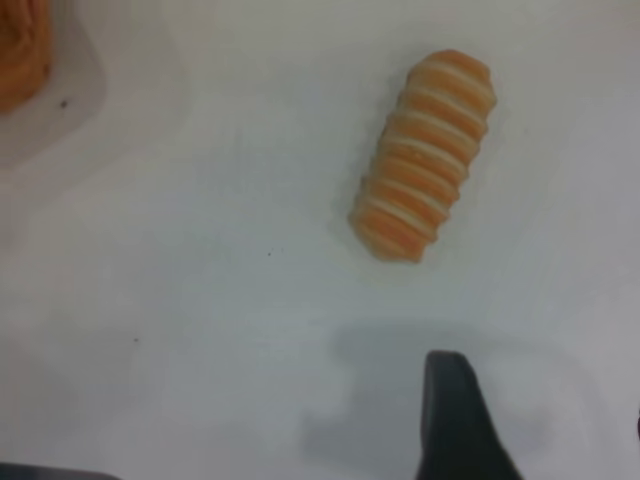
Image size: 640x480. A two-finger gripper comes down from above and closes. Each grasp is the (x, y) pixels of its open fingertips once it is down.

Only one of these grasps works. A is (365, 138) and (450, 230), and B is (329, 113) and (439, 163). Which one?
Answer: A

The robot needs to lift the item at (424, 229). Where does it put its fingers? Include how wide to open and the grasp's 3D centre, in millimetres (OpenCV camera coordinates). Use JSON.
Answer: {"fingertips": [[363, 135], [478, 183]], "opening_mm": 83, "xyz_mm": [72, -58, 411]}

